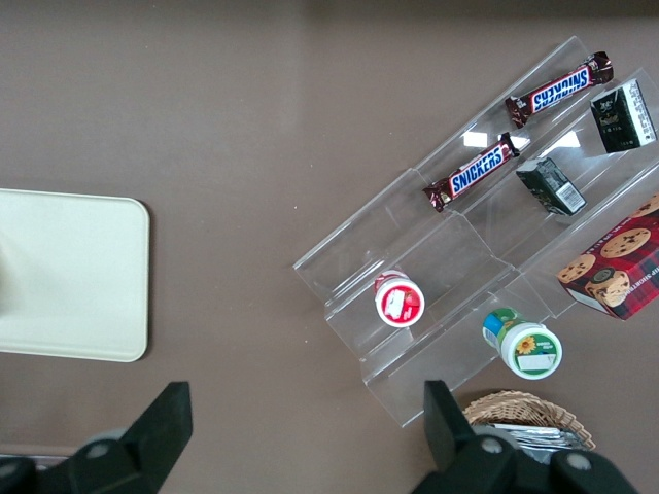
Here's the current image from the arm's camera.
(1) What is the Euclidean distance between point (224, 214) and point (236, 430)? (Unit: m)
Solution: 0.347 m.
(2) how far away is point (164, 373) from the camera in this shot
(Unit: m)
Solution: 0.652 m.
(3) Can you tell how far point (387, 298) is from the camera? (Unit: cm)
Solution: 41.0 cm.
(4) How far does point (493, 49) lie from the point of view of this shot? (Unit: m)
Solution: 0.568 m.
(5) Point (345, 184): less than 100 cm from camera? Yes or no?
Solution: Yes.
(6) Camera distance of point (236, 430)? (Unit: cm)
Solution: 65.8 cm.
